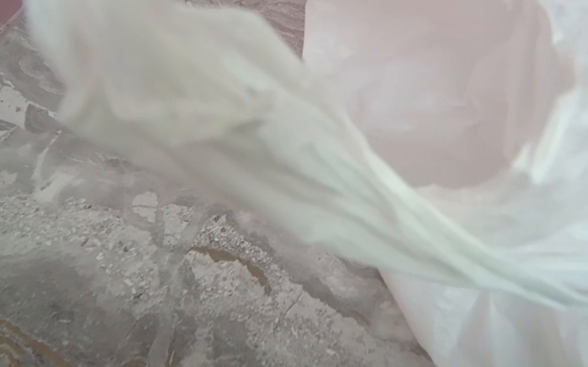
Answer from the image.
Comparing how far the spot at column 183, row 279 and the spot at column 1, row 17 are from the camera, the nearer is the spot at column 183, row 279.
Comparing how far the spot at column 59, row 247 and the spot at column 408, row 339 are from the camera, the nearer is the spot at column 408, row 339.
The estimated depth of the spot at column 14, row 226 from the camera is 207 mm.
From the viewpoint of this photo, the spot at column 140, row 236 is 201 mm away.
